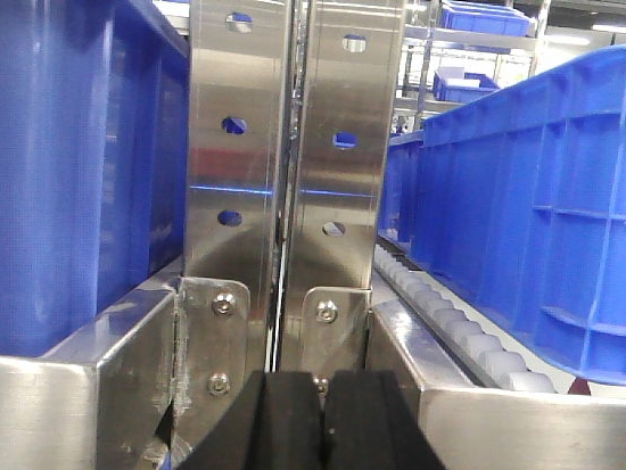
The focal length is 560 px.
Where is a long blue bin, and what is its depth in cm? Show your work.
Position in the image: (554, 216)
Endpoints: (550, 71), (550, 360)
Apparent size = 360 - 71 = 289 px
Actual size: about 15.3 cm
Distance from the camera = focal length * actual size / apparent size = 560 * 15.3 / 289 = 29.6 cm
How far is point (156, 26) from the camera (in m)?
0.306
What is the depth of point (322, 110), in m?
0.287
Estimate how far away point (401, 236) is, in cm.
66.3
